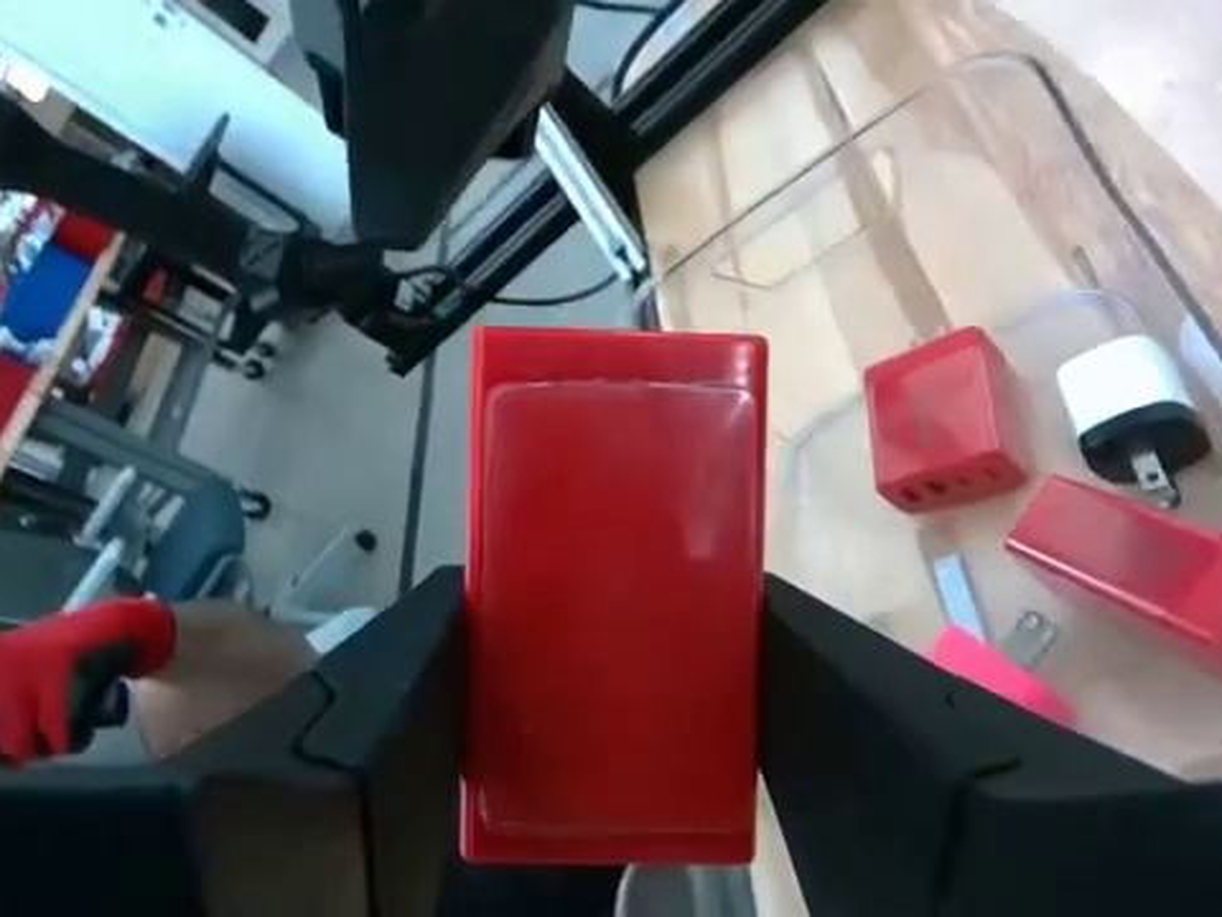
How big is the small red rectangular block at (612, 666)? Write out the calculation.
Physical size: about 6.0 cm
Endpoints: (608, 862), (620, 332)
Size in the image = sqrt((620 - 608)^2 + (862 - 332)^2) = 530 px
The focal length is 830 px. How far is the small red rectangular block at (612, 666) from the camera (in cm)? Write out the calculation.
Distance from the camera = focal length * physical size / size in the image = 830 * 6.0 / 530 = 9.4 cm
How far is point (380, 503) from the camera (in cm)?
276.3
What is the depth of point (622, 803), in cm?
9.4
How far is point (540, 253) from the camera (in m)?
0.676
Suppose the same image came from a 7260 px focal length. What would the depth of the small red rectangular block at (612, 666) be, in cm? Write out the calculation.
Distance from the camera = focal length * physical size / size in the image = 7260 * 6.0 / 530 = 82.2 cm
